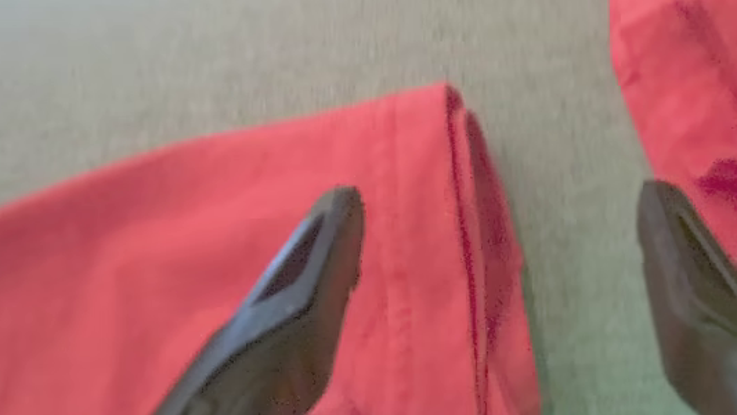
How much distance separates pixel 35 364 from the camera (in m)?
0.161

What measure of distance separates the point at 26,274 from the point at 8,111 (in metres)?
0.114

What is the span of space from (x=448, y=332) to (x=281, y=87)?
0.114 metres

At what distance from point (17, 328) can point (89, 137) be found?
82 millimetres

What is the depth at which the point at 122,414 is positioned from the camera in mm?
147

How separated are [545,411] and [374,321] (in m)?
0.037

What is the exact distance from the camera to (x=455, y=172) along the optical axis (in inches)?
5.47

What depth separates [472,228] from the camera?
0.430 feet

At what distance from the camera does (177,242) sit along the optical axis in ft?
0.518

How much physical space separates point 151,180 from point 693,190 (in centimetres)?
12.3

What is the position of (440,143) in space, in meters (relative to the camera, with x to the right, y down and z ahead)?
(0.015, -0.013, 0.141)

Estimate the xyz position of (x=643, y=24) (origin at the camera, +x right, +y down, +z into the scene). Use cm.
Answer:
(6.9, -4.6, 16.0)

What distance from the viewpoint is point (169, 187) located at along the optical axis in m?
0.168

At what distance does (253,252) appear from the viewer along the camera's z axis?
0.151 m

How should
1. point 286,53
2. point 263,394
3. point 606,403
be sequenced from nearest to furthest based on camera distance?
point 263,394 < point 606,403 < point 286,53

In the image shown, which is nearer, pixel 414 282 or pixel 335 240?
pixel 335 240

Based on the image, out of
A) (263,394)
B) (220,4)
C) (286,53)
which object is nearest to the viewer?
(263,394)

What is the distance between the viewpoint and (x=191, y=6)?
0.269m

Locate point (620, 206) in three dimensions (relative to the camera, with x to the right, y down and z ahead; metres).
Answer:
(0.056, 0.000, 0.147)

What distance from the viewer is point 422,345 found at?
0.413 feet

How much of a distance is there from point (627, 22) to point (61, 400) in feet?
0.509

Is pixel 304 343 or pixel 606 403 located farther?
pixel 606 403

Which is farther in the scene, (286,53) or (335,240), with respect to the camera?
(286,53)
